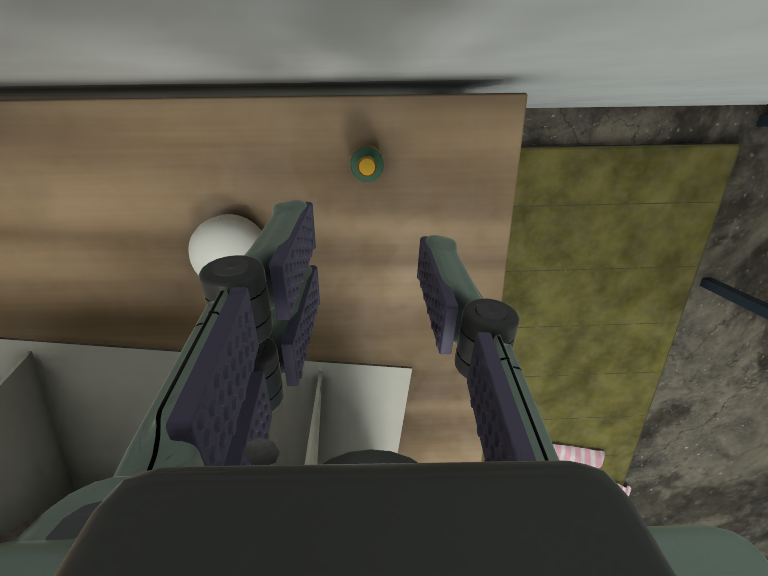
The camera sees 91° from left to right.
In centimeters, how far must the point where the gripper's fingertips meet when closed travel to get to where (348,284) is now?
18.5

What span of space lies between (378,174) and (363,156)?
1.5 cm

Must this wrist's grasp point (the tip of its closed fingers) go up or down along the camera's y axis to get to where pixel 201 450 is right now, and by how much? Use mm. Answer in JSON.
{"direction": "down", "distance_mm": 28}

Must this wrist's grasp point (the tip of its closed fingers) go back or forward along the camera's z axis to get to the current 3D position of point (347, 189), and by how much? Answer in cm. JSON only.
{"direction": "forward", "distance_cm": 15.2}

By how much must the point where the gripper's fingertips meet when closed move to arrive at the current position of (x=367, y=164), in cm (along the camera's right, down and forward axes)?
(-0.5, -7.4, 10.3)

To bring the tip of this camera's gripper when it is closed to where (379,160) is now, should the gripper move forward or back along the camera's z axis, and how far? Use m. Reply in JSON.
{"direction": "forward", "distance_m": 0.114}

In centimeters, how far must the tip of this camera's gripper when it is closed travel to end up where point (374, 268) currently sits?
17.9

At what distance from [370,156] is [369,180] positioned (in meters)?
0.016

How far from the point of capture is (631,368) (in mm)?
1324

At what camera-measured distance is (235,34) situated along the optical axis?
0.410 feet

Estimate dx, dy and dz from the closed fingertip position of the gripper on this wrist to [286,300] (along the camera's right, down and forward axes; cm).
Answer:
(-2.0, 0.6, -3.2)

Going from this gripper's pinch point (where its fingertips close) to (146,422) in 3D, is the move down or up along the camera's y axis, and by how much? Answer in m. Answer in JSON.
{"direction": "down", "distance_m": 0.024}

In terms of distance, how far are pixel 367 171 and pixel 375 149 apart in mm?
21

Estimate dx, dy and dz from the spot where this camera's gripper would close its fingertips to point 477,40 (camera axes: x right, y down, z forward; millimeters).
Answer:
(41, -89, 8)

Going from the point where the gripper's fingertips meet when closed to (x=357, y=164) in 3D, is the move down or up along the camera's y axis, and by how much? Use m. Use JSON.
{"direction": "up", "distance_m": 0.078}

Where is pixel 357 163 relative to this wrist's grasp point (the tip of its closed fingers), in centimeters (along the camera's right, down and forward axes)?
(-1.2, -7.9, 11.5)

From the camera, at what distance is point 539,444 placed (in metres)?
0.068

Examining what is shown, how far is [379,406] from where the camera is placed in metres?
0.367

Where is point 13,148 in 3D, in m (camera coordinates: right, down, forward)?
(-0.261, -0.098, 0.265)

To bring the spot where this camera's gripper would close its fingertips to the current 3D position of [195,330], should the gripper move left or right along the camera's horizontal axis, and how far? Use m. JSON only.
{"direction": "left", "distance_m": 0.033}
